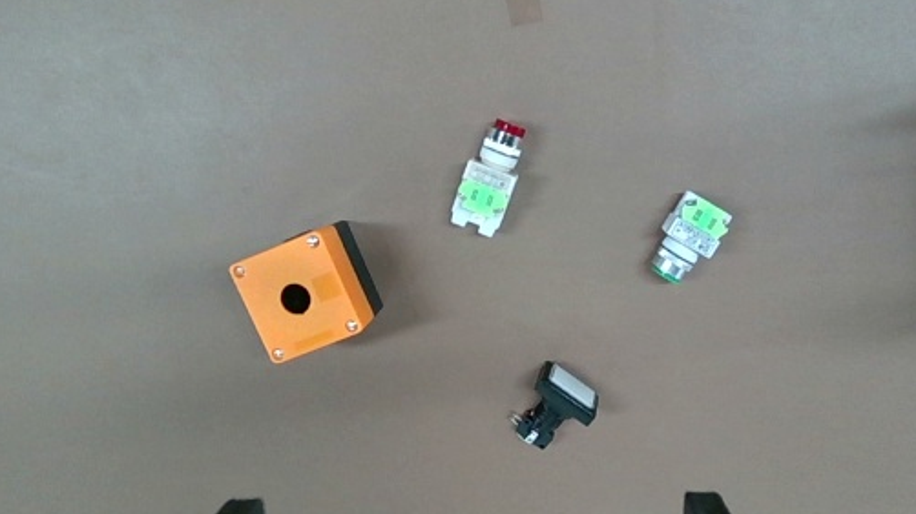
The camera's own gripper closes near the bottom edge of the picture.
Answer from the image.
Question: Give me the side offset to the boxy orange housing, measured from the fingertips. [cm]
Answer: 14.0 centimeters left.

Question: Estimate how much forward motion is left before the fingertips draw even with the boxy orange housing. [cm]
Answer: 33.1 centimeters.

